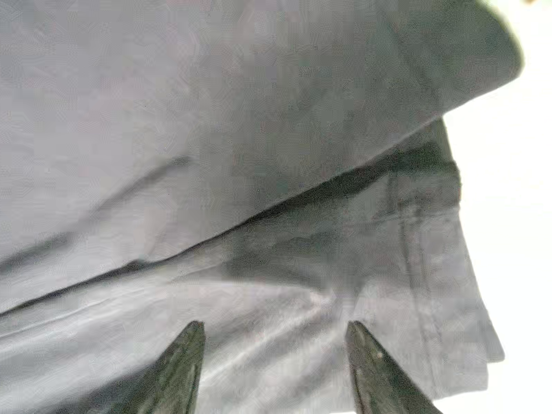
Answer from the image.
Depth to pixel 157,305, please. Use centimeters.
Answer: 12.9 cm
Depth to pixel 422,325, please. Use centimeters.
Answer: 11.9 cm
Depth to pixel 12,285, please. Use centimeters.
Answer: 13.0 cm
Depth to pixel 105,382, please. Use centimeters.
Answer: 13.7 cm
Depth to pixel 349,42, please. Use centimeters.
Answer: 10.0 cm
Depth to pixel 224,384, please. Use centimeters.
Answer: 13.5 cm
